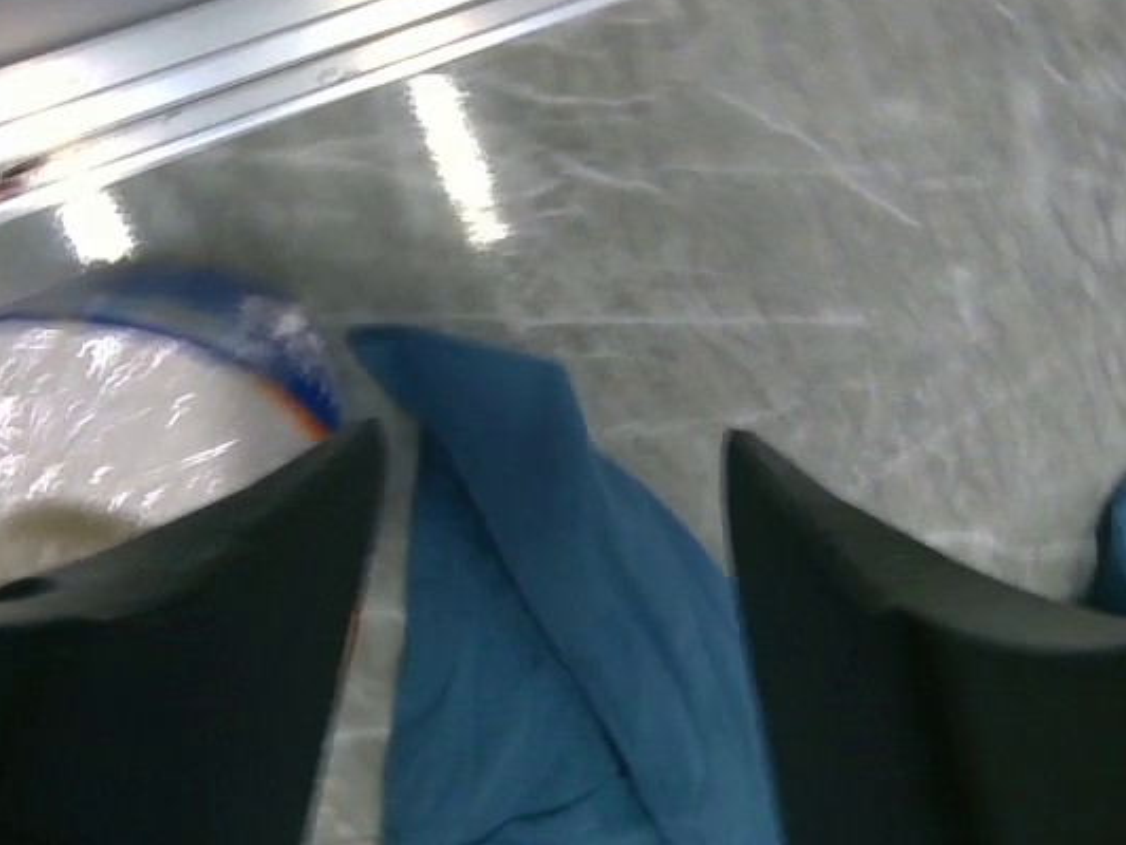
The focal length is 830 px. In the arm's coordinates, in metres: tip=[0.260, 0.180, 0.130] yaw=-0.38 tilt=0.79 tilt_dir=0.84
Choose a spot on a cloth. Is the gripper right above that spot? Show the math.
Cloth: pixel (575, 708)
Where the gripper would land: (446, 347)
Gap right in the image ~ 0.044 m
Gap up in the image ~ -0.131 m
Image right, in the arm's axes = (cos(yaw), sin(yaw)) = (cos(-0.38), sin(-0.38)) = (0.929, -0.371)
Image up, in the arm's axes = (-sin(yaw), cos(yaw)) = (0.371, 0.929)
Move = gap right * image right + gap up * image up = 0.044 * (0.929, -0.371) + (-0.131) * (0.371, 0.929) = (-0.008, -0.138) m
Target = tip + move = (0.260, 0.180) + (-0.008, -0.138) = (0.252, 0.042) m
Length of the move = sqrt((-0.008)**2 + (-0.138)**2) = 0.138 m
Lined up (within 0.02 m)? 0.138 >= 0.02, so no
